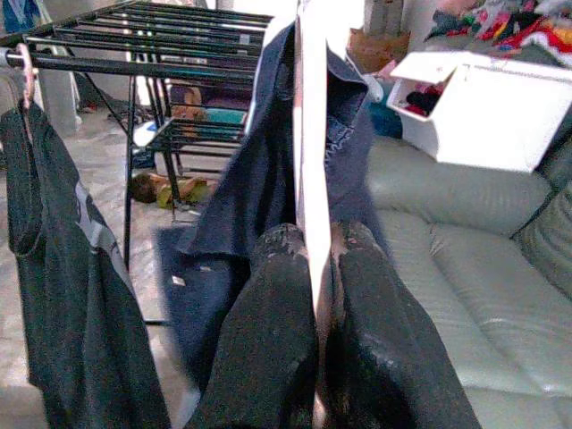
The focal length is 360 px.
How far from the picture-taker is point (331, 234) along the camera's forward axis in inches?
3.31

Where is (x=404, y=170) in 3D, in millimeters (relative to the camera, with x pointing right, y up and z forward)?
(311, 104, 943)

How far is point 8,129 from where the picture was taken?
0.470m

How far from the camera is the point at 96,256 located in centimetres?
41.2

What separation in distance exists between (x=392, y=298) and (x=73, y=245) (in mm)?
454

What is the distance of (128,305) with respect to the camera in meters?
0.444

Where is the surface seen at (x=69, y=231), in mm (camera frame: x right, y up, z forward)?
(-257, -26, 425)

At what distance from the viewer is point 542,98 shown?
903mm

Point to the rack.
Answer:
(152,27)

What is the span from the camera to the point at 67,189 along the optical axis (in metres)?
0.419

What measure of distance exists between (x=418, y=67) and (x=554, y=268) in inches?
24.68

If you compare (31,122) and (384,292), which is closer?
(384,292)

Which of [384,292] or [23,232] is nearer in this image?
[384,292]

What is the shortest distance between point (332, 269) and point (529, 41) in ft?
4.149

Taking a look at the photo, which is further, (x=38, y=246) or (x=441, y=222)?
(x=441, y=222)

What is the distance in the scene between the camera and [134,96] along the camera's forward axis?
916mm

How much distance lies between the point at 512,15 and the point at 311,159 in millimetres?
1428

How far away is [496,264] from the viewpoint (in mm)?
840
